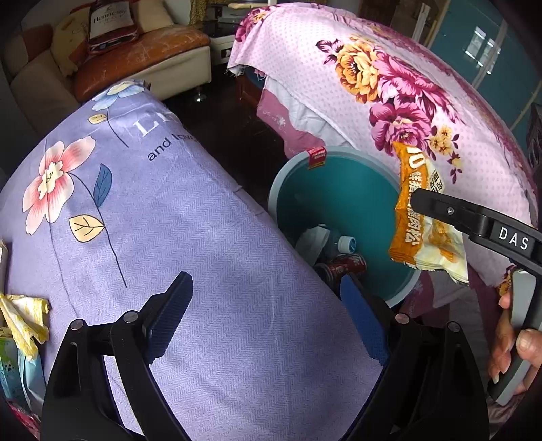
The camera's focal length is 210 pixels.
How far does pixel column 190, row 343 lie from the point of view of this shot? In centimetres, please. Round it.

Maybe 12 cm.

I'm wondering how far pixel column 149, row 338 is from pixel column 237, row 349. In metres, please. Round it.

About 0.08 m, straight-line.

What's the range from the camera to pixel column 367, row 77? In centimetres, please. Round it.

About 28 cm from the camera.

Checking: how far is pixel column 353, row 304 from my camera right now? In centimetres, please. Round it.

About 10 cm from the camera.

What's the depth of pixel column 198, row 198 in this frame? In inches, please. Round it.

The depth is 7 in.

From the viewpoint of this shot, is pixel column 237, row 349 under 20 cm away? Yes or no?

yes

